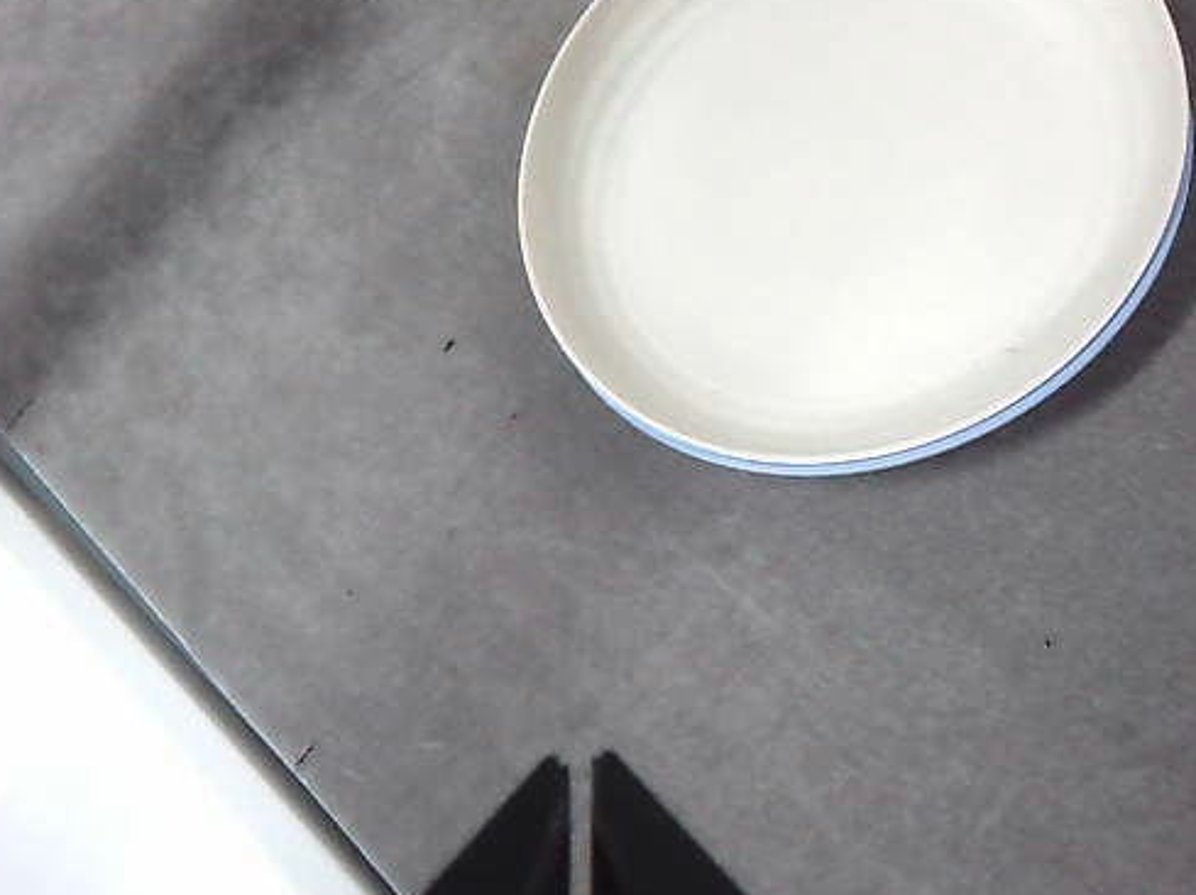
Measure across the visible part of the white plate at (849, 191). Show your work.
True span ≈ 20.3 cm
Opposite edges: (517, 210), (1184, 210)
Apparent span = 1184 - 517 = 667 px
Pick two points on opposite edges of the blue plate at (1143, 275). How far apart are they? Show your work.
True span ≈ 20.2 cm
Opposite edges: (517, 211), (1182, 211)
Apparent span = 1182 - 517 = 665 px
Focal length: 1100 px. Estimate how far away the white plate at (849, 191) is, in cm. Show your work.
Depth = focal length · true span / apparent span = 1100 · 20.3 / 667 = 33.5 cm
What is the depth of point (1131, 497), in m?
0.31
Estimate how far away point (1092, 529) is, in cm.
31.2
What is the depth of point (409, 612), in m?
0.38
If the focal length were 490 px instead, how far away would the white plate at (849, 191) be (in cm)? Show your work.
Depth = focal length · true span / apparent span = 490 · 20.3 / 667 = 14.9 cm
